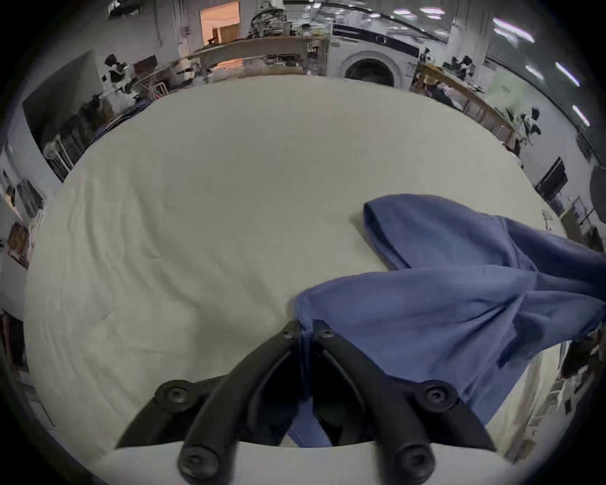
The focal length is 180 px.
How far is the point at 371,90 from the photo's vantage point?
1.284 ft
